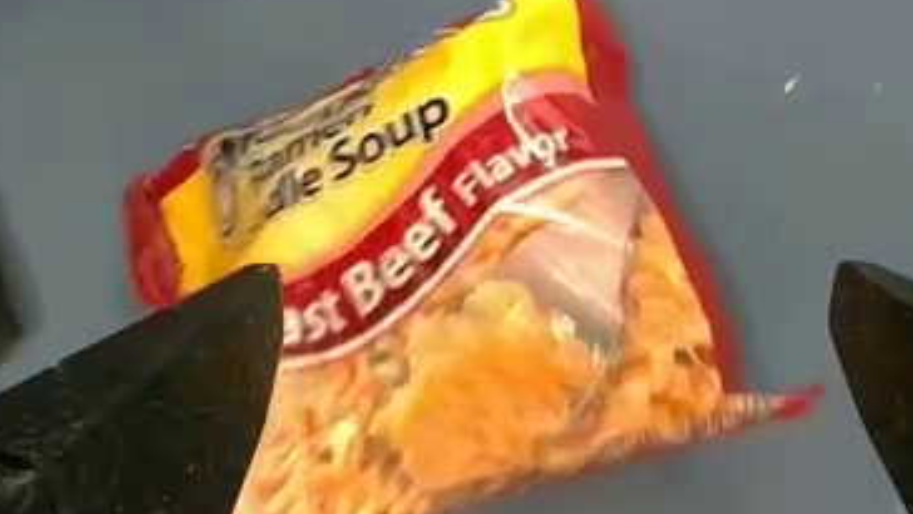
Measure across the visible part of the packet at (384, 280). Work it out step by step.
Actual span ~ 9.0 cm
Endpoints: (292, 112), (499, 490)
Span in pixels = sqrt((499 - 292)**2 + (490 - 112)**2) = 431 px
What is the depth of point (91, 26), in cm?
27.3
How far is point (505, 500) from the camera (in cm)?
17.7
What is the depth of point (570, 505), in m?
0.172
